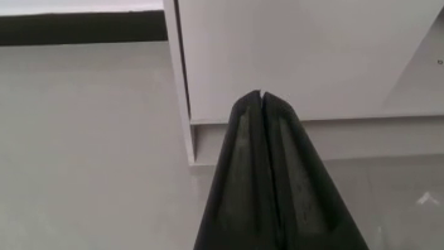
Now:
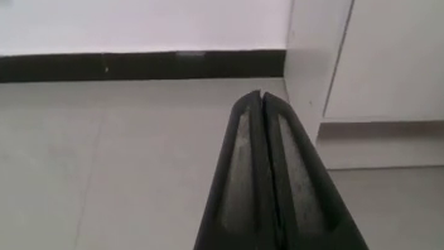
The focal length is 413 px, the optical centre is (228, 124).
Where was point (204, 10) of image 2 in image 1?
out of view
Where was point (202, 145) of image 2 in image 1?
[75, 132]
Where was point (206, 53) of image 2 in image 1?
[87, 16]
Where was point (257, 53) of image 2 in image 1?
[149, 16]
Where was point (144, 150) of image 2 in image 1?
[6, 138]
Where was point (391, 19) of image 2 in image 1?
[235, 10]
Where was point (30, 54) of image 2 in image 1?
out of view
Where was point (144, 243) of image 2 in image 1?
out of view
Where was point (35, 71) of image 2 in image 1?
out of view
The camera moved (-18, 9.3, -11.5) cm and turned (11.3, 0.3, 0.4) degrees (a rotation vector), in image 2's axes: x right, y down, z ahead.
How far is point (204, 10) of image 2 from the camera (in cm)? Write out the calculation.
In image 1: out of view, so can't triangulate
Depth ~ 70.3 cm
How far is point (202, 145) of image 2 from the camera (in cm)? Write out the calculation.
In image 1: (75, 132)
Lens distortion: small
With the camera's turn undone = (75, 132) rotated by (-11.3, -0.3, -0.4) degrees = (69, 216)
Shift in x = 69 - 202 = -133 px
Pixels from centre = 69 - 228 = -159 px
Depth = (focal length * move right - pixels from centre * move ahead) / shift = (413 * (-18) - (-159) * (-11.5)) / (-133) = (-7434 - 1828.5) / (-133) = -9262.5 / (-133) = 69.6 cm
